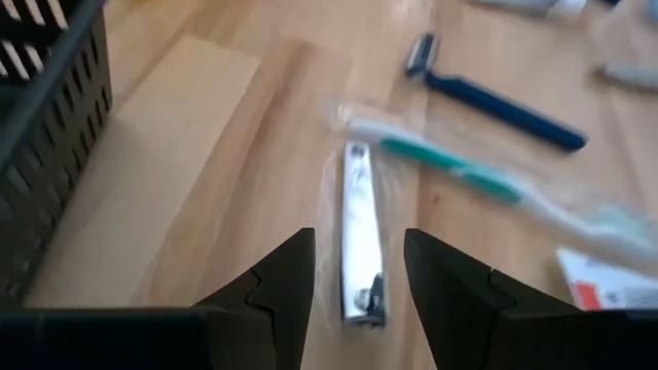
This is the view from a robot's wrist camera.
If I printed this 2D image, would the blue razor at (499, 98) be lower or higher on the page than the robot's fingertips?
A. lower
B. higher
B.
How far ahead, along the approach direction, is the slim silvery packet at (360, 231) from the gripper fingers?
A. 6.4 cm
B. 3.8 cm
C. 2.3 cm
C.
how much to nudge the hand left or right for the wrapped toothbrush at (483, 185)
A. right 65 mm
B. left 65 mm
A.
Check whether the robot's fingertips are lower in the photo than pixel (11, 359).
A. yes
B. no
B.
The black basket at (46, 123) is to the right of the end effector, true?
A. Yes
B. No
B.
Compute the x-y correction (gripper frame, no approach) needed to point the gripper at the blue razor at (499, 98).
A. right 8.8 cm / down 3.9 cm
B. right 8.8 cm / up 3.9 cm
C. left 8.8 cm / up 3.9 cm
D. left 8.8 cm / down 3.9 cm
B.
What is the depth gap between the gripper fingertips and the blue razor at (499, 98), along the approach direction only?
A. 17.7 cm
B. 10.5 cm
B.
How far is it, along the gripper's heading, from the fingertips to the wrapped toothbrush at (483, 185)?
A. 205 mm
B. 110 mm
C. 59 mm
C.
